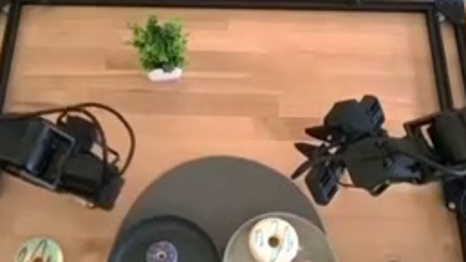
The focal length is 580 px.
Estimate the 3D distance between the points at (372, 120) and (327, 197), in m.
0.141
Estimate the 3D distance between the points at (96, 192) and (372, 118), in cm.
41.1
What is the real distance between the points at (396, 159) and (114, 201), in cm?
42.6
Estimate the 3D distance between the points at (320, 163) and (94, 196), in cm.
31.1
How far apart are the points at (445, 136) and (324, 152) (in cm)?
17.8
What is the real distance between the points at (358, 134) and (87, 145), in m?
0.401
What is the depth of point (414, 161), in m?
0.715
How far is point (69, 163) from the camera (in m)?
0.771
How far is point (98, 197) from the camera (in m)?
0.774
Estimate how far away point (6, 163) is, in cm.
72.5
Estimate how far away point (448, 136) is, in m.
0.705
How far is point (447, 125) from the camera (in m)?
0.709
